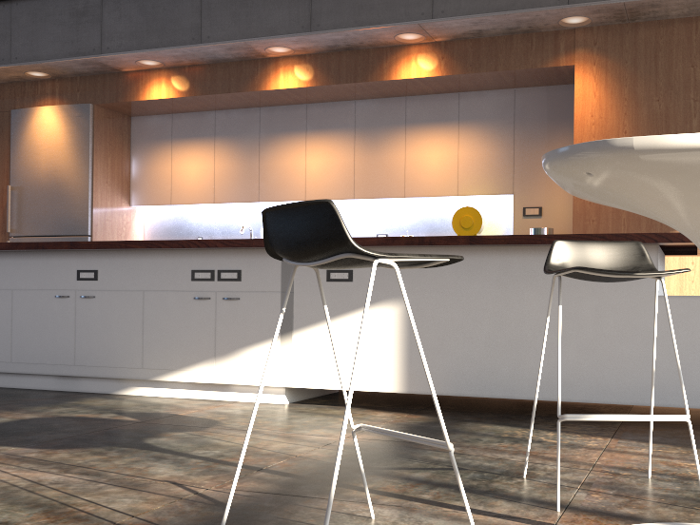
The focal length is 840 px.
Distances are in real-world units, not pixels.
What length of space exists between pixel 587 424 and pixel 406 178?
372 centimetres

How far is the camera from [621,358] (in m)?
4.16

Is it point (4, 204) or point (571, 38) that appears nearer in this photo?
point (571, 38)

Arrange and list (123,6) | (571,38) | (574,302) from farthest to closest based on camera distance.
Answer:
1. (123,6)
2. (571,38)
3. (574,302)

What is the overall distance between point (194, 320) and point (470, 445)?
86.6 inches

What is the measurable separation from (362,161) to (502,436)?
4.25 metres

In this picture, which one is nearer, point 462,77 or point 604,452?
point 604,452

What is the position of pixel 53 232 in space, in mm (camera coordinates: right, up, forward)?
(-2808, 279, 8175)

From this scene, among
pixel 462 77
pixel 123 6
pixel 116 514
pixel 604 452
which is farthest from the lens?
pixel 123 6

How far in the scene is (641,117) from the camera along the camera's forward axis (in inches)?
244

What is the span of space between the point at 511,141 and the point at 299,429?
3988mm

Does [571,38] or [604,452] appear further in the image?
[571,38]

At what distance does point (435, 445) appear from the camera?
200cm

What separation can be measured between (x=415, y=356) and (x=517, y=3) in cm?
295

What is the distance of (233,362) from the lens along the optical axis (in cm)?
502

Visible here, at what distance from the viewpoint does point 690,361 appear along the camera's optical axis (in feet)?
13.2

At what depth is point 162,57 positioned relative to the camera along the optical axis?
7520 millimetres

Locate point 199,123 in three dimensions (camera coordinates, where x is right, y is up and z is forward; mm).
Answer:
(-1457, 1346, 8329)

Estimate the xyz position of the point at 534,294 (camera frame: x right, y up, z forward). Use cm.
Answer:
(96, -17, 435)

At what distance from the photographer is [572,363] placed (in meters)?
4.25

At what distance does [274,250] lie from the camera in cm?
209

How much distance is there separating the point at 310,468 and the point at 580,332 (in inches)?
72.5

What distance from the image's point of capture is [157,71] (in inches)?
311
